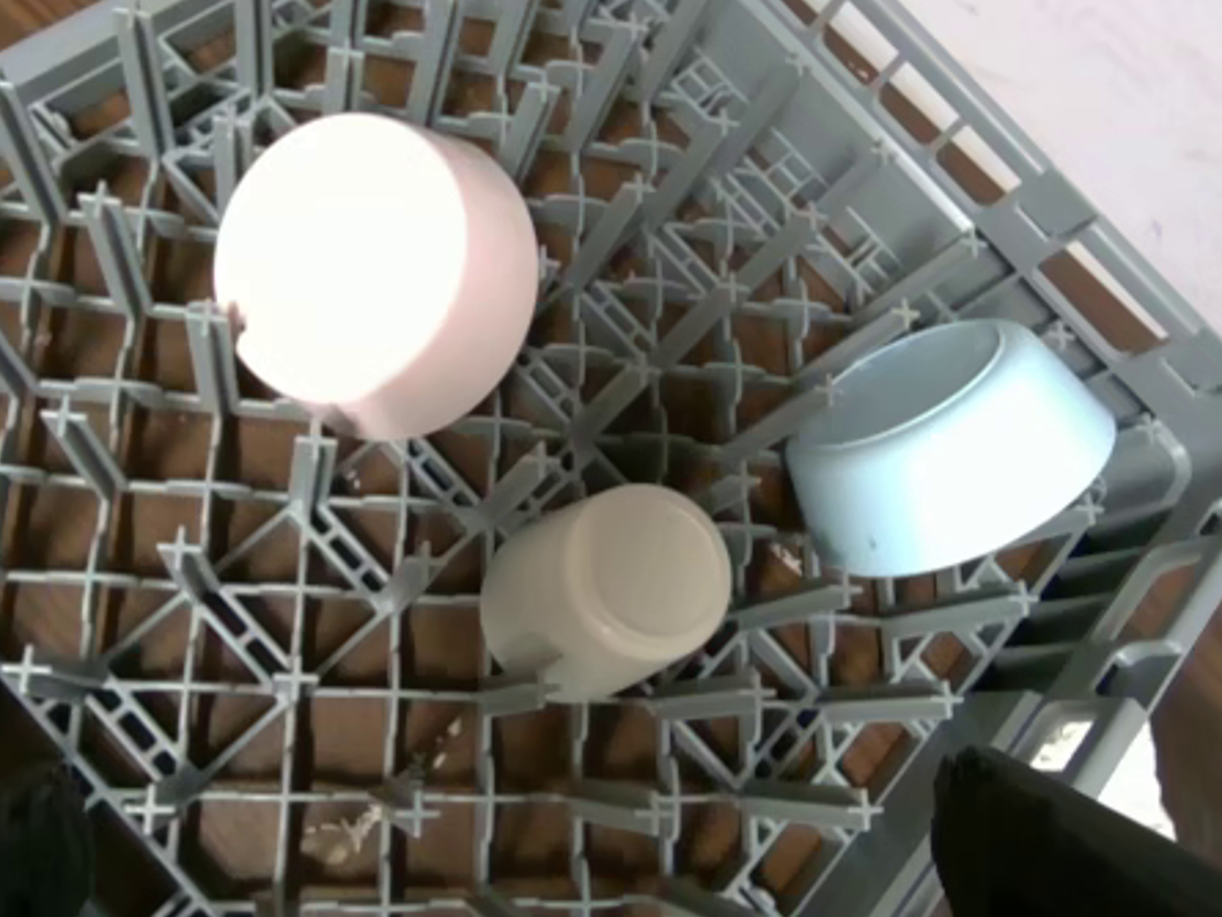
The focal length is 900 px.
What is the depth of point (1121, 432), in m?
0.418
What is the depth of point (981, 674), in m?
0.399
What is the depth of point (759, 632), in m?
0.380
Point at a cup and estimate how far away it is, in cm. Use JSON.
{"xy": [377, 251], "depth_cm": 29.0}
